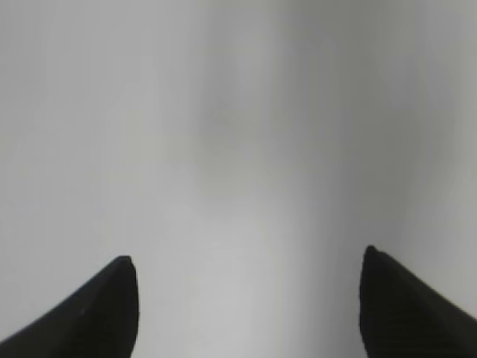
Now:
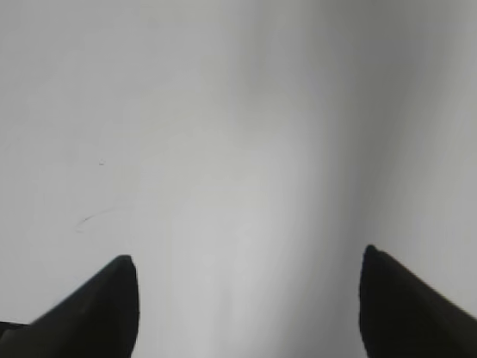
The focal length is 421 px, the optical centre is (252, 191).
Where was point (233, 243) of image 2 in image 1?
out of view
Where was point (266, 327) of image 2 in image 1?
out of view
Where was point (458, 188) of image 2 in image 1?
out of view
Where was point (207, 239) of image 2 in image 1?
out of view
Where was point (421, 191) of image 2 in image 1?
out of view
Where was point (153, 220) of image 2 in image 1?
out of view
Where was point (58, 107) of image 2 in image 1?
out of view
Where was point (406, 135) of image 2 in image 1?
out of view
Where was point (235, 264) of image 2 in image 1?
out of view
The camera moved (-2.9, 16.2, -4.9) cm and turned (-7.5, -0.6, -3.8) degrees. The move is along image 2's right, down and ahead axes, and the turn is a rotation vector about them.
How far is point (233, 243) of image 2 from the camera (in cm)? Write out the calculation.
Same point in image 1: out of view, so can't triangulate
Depth by eye ≈ 32.3 cm
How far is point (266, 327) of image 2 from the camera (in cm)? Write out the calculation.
Same point in image 1: out of view, so can't triangulate
Depth by eye ≈ 33.4 cm
